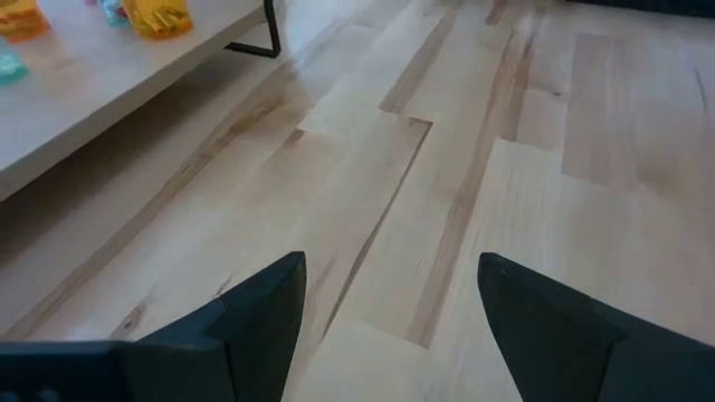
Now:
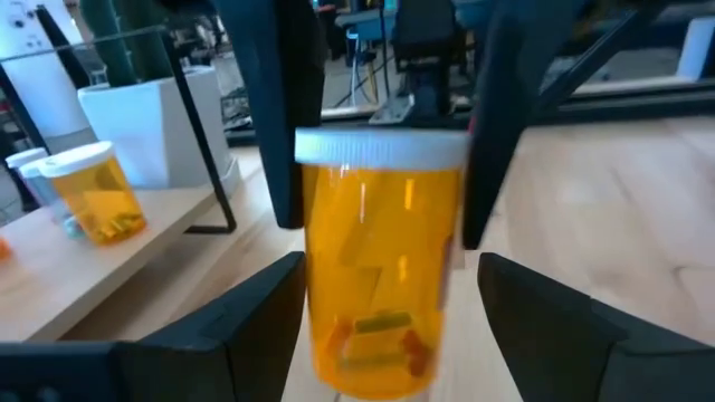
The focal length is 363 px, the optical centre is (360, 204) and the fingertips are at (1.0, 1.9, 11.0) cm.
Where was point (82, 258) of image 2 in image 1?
[125, 49]
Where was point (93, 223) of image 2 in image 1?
[134, 11]
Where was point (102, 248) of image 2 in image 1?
[147, 42]
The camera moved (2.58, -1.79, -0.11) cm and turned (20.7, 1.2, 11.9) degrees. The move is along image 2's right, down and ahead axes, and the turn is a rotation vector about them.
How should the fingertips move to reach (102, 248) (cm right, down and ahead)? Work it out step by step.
Match in image 1: (147, 42)
Lens distortion: small
With the camera's turn undone = (147, 42) rotated by (-20.7, -1.2, -11.9) degrees = (137, 225)
Parallax in x = 137 − 102 = 35 px
Pixels from centre = 137 − 360 = -223 px
Depth = (focal length × move right − pixels from centre × move ahead) ÷ parallax = (363 × 2.58 − (-223) × (-0.11)) ÷ 35 = (936.54 − 24.53) ÷ 35 = 912.01 ÷ 35 = 26.1 cm
Right of the camera ≈ -18.8 cm
Down from the camera ≈ 3.2 cm
Offset = (right, down, depth) − fingertips = (-18.8, 3.2, 26.1) − (1.0, 1.9, 11.0) = (-19.8, 1.3, 15.1) cm
If I closed now, would that point be between the fingertips? no
